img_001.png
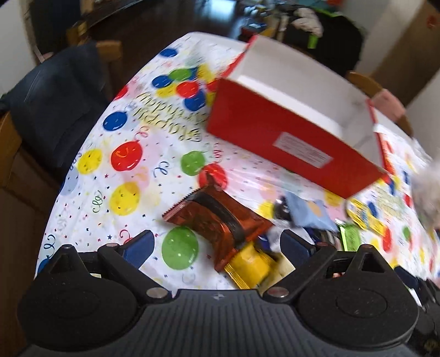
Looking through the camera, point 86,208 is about 8.9 inches away.
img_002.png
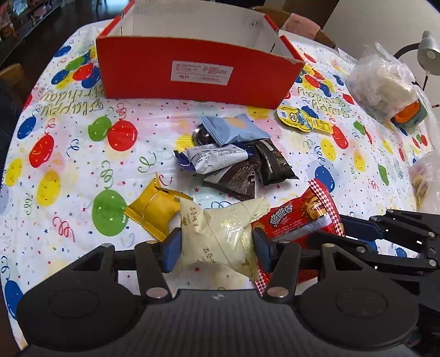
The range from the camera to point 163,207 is 7.8 inches.
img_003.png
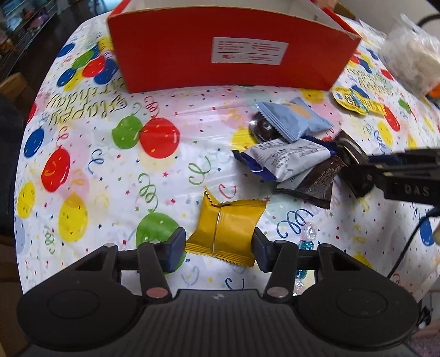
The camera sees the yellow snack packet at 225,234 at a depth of 5.7 inches.
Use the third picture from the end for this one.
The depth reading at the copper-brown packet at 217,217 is 8.2 inches.
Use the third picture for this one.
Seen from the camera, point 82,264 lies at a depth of 2.8 inches.
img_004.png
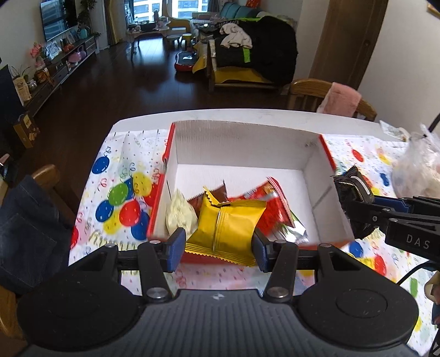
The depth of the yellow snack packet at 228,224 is 5.6 inches.
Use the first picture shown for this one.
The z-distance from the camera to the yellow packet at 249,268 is 8.6 inches.
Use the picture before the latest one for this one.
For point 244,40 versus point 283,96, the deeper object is point 283,96.
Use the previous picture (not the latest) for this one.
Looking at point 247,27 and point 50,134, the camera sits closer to point 247,27.
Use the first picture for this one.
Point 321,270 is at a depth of 2.8 inches.
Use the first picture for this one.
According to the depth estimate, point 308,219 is 10.0 inches from the camera.
